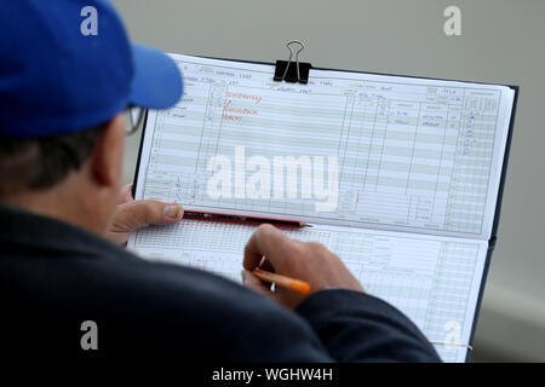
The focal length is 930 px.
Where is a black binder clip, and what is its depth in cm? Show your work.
Pixel: (292, 68)
Edge pixels: (290, 81), (298, 41)
Apparent size = √((298 − 290)² + (81 − 41)²) = 41 px
True size ≈ 5.1 cm
Depth = focal length × true size ÷ apparent size = 930 × 5.1 ÷ 41 = 115.7 cm
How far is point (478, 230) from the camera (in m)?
1.10
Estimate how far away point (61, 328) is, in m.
0.70
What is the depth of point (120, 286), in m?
0.70
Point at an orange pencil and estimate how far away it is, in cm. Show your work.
Pixel: (282, 281)
Edge pixels: (252, 271), (309, 289)
Apparent size = √((309 − 252)² + (289 − 271)²) = 60 px
True size ≈ 5.8 cm
Depth = focal length × true size ÷ apparent size = 930 × 5.8 ÷ 60 = 89.9 cm
